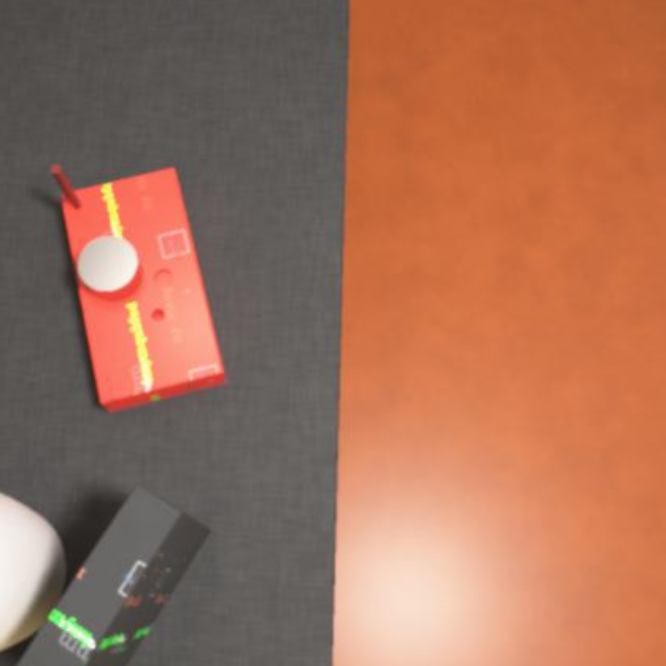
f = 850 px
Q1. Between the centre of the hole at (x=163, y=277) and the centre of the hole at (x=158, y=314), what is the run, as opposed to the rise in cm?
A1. 2.9

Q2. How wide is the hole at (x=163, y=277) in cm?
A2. 1.4

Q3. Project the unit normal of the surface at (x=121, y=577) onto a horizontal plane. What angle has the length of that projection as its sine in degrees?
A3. 0

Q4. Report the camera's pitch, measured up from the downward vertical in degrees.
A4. 17

